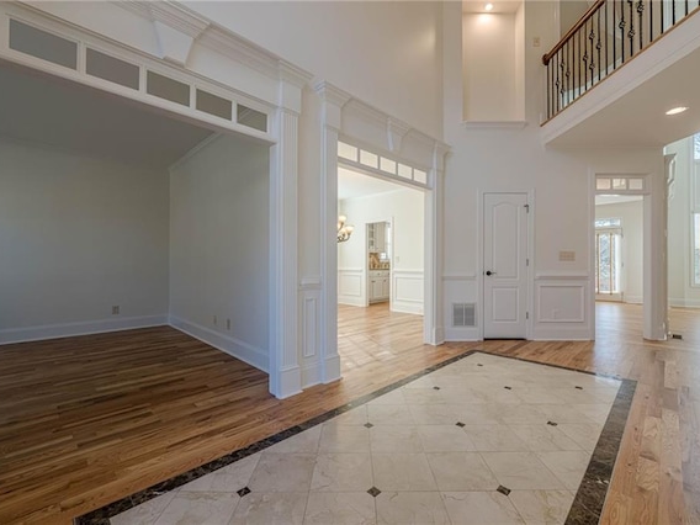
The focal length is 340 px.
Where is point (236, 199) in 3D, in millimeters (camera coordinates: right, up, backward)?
(-1437, 795, -4175)

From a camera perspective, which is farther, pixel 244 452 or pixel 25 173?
pixel 25 173

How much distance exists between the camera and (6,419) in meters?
2.48

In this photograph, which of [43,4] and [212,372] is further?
[212,372]

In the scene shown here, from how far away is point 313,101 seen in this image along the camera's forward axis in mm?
3212

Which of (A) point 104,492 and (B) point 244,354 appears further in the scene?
(B) point 244,354

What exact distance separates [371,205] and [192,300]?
16.7 feet

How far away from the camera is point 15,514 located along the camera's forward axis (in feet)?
5.13

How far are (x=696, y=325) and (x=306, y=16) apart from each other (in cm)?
814

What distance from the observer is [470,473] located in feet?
6.38

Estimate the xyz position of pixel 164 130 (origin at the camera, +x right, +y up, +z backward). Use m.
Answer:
(-2.49, 1.77, -4.43)

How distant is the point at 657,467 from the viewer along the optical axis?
2.04m

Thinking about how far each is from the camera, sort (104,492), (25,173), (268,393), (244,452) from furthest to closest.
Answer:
(25,173) > (268,393) > (244,452) > (104,492)

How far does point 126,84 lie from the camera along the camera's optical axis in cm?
208

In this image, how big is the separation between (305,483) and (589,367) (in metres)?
3.55

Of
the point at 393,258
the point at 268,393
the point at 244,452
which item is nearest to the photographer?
the point at 244,452

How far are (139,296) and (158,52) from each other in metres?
4.95

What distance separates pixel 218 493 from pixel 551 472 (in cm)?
185

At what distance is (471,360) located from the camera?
13.5ft

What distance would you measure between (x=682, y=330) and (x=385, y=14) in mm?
6844

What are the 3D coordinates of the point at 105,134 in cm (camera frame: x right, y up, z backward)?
(-341, 177, -457)

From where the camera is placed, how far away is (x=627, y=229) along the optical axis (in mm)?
9765

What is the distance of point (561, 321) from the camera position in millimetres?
5149
